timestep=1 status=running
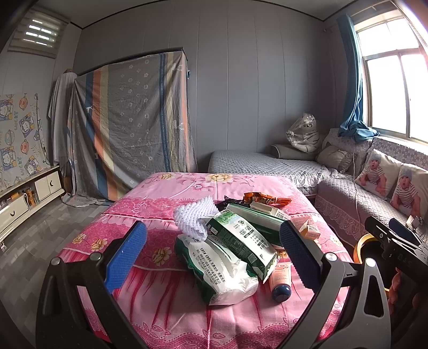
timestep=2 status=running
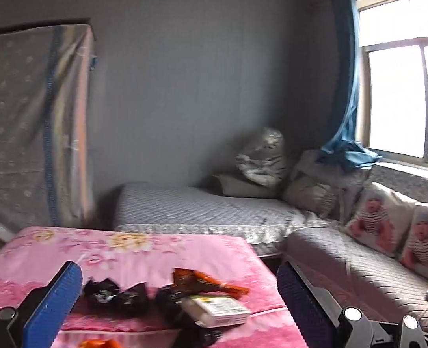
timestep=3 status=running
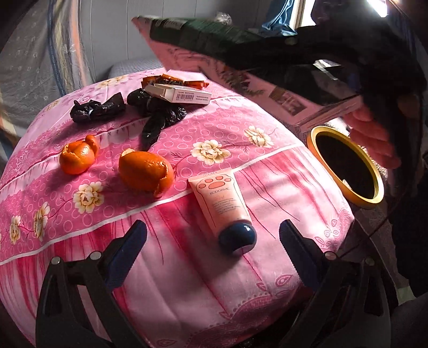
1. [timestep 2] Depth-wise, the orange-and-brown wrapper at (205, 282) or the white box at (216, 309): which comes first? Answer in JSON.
{"answer": "white box"}
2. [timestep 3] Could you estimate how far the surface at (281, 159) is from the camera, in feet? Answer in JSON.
{"answer_ft": 0.7}
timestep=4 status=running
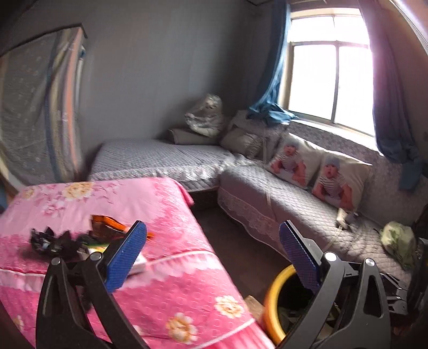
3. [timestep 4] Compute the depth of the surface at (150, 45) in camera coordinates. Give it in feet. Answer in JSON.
{"answer_ft": 4.4}
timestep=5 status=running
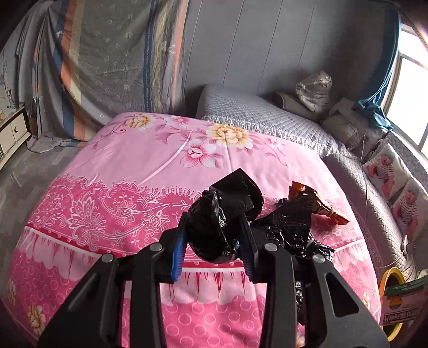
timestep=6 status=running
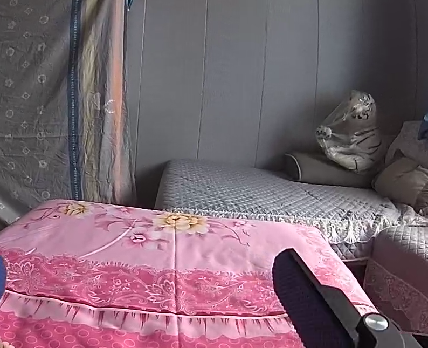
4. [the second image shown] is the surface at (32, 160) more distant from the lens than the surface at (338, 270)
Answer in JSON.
{"answer": true}
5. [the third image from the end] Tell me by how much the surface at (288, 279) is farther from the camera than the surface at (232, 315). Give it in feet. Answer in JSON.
{"answer_ft": 0.4}
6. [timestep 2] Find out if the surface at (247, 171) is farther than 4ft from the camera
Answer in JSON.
{"answer": true}
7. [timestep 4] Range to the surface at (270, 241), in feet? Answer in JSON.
{"answer_ft": 2.7}
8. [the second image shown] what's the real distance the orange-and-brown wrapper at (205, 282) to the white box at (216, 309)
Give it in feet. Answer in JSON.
{"answer_ft": 0.3}
